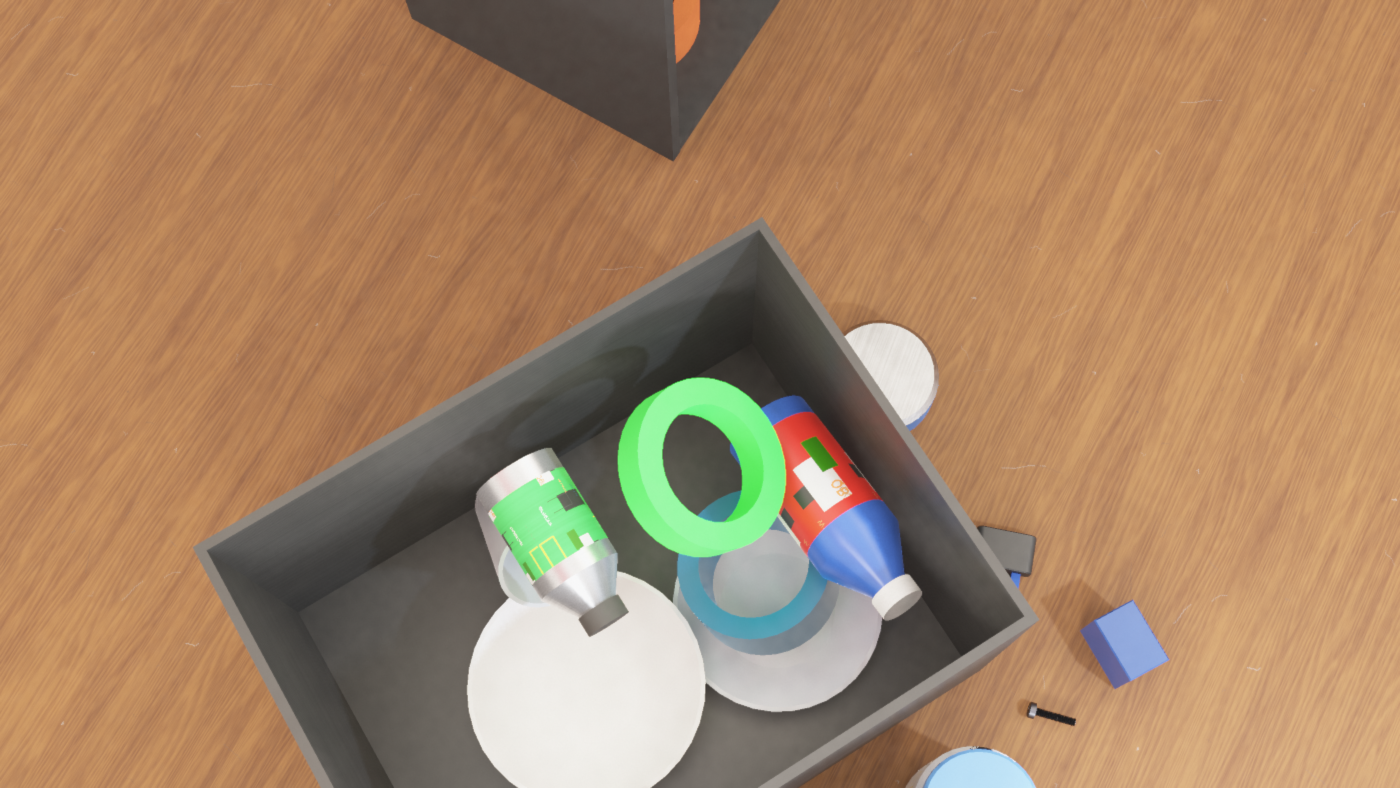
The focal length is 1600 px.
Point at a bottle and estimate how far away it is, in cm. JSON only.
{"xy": [556, 539], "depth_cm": 99.4}
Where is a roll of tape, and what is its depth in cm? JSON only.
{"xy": [749, 449], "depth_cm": 102.8}
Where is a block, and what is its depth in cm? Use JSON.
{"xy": [1124, 644], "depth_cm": 109.7}
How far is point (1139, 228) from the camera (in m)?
1.239
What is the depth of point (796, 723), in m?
1.126
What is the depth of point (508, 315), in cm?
122.3
